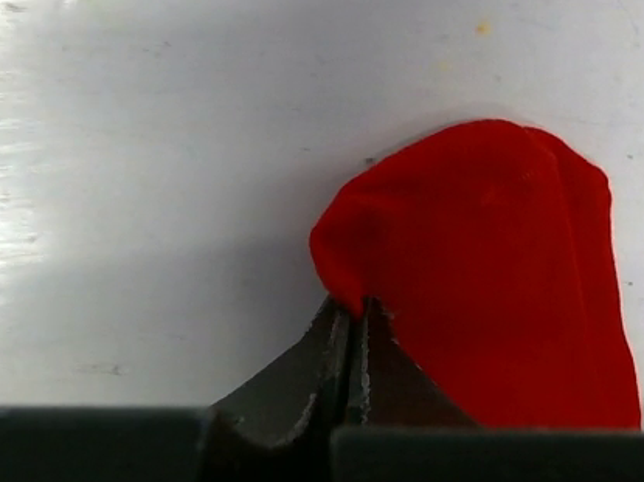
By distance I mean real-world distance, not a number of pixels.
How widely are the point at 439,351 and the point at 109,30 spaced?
108 millimetres

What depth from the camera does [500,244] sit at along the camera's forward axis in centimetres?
15.7

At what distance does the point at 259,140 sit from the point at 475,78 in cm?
5.7

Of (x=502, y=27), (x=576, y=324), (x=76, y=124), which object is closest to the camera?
(x=76, y=124)

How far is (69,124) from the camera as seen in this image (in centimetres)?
12.6

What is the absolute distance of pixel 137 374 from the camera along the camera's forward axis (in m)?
0.146

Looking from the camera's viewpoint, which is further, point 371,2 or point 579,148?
point 579,148

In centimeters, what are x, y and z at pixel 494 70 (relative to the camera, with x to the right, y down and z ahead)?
(4.4, -4.4, 15.1)

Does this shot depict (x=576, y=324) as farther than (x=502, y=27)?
Yes

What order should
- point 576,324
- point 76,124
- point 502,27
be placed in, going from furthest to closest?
point 576,324 → point 502,27 → point 76,124

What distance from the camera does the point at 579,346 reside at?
17.4 cm

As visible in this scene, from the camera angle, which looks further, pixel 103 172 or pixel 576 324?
pixel 576 324

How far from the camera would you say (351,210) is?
143mm

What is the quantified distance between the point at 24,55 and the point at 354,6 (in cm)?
6.8

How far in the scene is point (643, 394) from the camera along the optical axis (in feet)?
0.676

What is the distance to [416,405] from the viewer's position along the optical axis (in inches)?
3.18

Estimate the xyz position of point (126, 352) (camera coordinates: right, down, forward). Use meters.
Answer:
(-0.044, 0.026, 0.144)

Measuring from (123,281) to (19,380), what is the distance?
31 millimetres

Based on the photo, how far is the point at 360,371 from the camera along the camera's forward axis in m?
0.096

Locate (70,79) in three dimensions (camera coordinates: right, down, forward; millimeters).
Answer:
(-49, -32, 124)

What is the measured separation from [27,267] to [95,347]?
0.023 meters

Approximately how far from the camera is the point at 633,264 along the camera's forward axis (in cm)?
18.7
